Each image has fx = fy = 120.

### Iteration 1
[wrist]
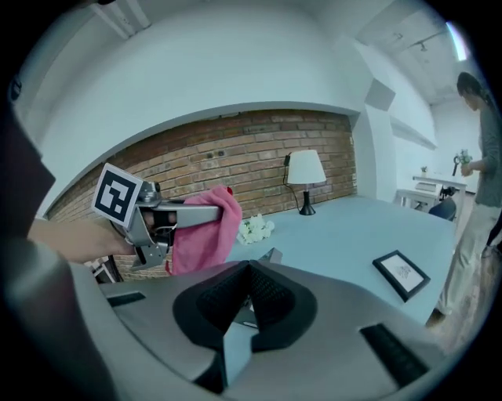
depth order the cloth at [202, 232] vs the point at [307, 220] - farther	the point at [307, 220]

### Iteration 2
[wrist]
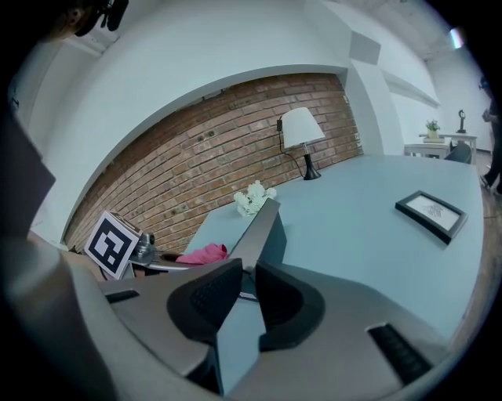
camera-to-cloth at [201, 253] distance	182 millimeters
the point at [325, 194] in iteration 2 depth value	366 millimeters
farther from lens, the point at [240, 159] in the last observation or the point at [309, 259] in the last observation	the point at [240, 159] in the last observation
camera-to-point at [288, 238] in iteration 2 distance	251 millimeters
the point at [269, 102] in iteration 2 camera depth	591 millimeters
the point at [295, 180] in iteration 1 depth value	575 millimeters
